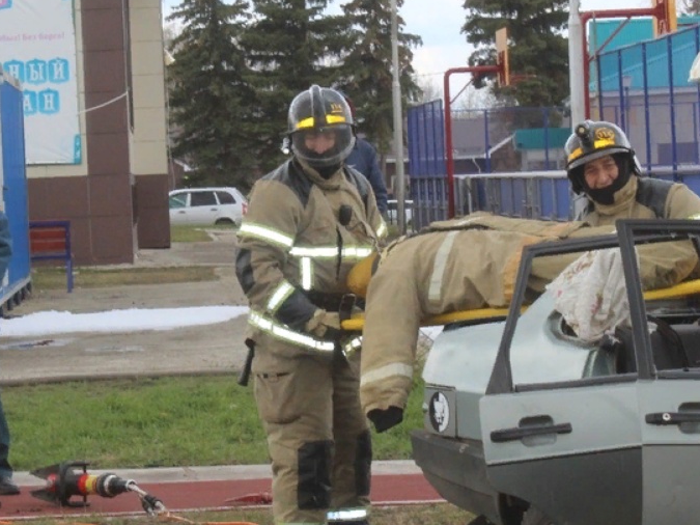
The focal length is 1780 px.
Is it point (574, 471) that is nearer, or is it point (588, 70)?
point (574, 471)

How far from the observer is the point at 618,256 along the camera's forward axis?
18.7ft

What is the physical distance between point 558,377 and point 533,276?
68 centimetres

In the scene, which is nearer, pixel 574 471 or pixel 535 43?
pixel 574 471

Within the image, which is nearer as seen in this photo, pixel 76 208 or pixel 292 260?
pixel 292 260

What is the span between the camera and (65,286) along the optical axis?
25.6 metres

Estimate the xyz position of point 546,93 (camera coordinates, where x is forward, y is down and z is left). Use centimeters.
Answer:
(6215, -584, -678)

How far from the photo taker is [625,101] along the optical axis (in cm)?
2577

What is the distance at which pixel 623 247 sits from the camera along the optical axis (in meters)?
5.44

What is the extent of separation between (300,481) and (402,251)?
1.18 m

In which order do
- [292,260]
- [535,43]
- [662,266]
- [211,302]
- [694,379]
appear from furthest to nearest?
[535,43] → [211,302] → [292,260] → [662,266] → [694,379]

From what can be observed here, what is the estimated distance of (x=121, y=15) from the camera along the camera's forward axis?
3063 cm

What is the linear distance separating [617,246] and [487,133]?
105 ft

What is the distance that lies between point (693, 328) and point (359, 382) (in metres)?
1.71

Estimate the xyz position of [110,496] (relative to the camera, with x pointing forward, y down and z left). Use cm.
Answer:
(898, 119, 122)

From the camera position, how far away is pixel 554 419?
548 cm

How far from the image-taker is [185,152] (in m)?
67.6

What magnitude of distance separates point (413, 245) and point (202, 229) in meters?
46.9

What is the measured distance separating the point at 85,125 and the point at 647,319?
2552 cm

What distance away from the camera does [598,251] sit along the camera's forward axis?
5762 mm

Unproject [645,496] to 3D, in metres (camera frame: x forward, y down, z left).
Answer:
(5.14, 0.67, -0.84)

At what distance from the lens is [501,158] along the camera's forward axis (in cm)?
3767

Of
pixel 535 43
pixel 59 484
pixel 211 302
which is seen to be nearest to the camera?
pixel 59 484
